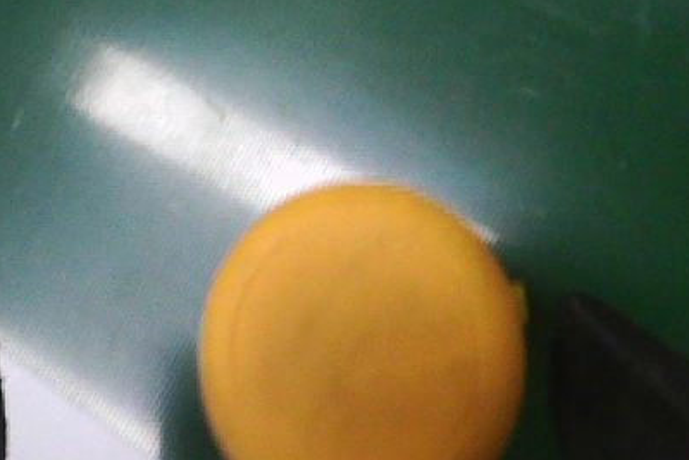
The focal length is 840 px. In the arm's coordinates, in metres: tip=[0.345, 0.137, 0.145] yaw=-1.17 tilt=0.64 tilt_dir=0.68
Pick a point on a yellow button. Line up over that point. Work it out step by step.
Yellow button: at (362, 347)
Going straight down, the gripper lands at: (282, 369)
Error right in the picture ≈ 0.012 m
Error up in the picture ≈ 0.003 m
Picture right, in the arm's axes = (cos(yaw), sin(yaw)) = (cos(-1.17), sin(-1.17)) = (0.390, -0.921)
Picture up, in the arm's axes = (-sin(yaw), cos(yaw)) = (0.921, 0.390)
Move = error right * picture right + error up * picture up = 0.012 * (0.390, -0.921) + 0.003 * (0.921, 0.390) = (0.007, -0.010) m
Target = tip + move = (0.345, 0.137) + (0.007, -0.010) = (0.352, 0.127) m
Length of the move = sqrt(0.007^2 + (-0.010)^2) = 0.012 m
Already lined up (within 0.02 m)? 0.012 < 0.02, so yes
